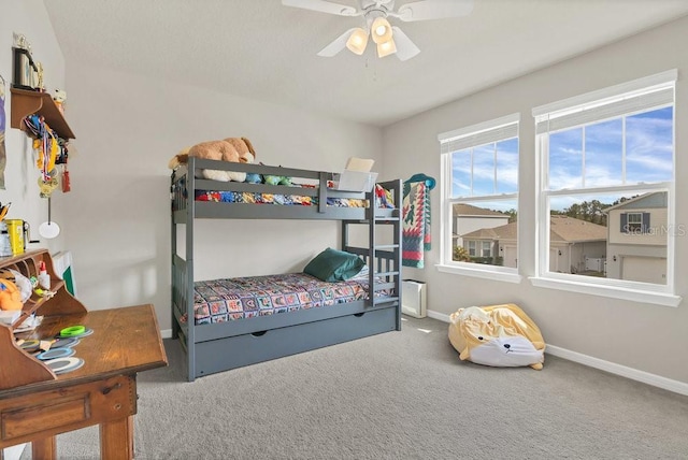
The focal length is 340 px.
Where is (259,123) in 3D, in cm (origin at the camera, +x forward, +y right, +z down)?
(380, -93, -118)

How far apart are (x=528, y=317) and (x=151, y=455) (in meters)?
2.97

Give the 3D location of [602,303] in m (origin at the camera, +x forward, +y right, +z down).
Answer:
(2.66, 2.00, 0.57)

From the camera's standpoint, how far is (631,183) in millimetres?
2578

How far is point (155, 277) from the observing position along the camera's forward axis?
10.8ft

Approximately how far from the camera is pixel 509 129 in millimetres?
3336

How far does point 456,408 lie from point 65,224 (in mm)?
3364

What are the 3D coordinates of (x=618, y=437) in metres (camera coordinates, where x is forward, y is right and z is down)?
(1.82, 1.46, 1.10)

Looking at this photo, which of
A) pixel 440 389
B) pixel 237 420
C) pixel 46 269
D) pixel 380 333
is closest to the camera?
pixel 46 269

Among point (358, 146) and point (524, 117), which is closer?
point (524, 117)

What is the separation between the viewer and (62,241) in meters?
2.85

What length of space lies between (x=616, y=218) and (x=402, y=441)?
2359 millimetres

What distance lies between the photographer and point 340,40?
217 centimetres

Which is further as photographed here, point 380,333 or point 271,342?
point 380,333

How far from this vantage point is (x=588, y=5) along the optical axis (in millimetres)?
2141

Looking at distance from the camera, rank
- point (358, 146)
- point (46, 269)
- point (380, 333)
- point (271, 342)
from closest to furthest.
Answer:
point (46, 269)
point (271, 342)
point (380, 333)
point (358, 146)

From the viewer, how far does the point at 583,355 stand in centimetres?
276

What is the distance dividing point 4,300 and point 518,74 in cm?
372

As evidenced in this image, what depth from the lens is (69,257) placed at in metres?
2.50

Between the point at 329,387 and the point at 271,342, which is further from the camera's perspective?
the point at 271,342

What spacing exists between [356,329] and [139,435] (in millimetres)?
1945

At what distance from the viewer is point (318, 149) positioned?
425cm

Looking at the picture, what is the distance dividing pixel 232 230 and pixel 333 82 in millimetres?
1820
